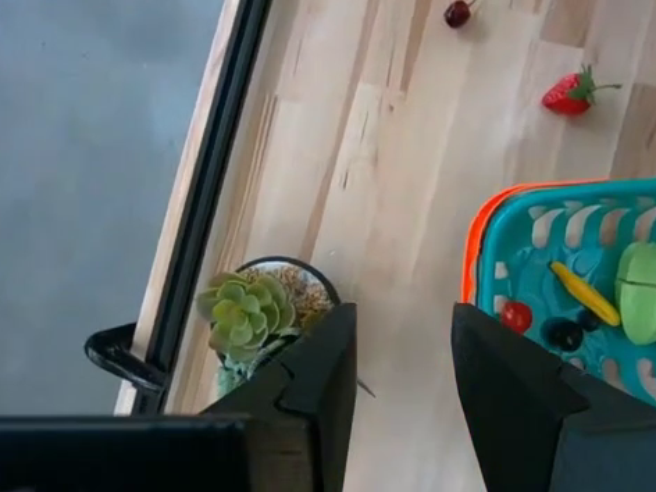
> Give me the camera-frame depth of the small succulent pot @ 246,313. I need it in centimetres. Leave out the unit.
32.1
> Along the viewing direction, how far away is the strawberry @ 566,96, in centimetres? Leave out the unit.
33.3
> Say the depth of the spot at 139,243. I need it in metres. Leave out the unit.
1.369
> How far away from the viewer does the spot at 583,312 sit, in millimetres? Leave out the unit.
342
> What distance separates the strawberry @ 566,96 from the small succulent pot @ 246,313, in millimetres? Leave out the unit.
292
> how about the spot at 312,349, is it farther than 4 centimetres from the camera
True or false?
True.
